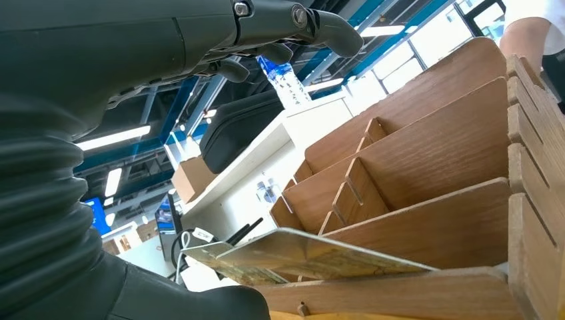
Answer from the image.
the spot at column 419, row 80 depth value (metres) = 0.209
